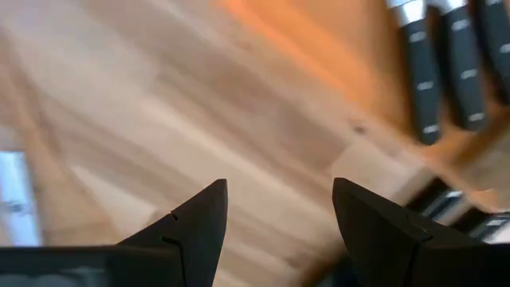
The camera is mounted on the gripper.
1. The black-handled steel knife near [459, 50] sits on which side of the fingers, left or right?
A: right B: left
A
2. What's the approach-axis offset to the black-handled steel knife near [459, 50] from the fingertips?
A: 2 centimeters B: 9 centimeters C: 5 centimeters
B
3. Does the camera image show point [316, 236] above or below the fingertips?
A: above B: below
B
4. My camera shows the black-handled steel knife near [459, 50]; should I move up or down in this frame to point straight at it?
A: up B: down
A
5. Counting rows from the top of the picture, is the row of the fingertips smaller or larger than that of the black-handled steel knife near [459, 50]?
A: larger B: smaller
A
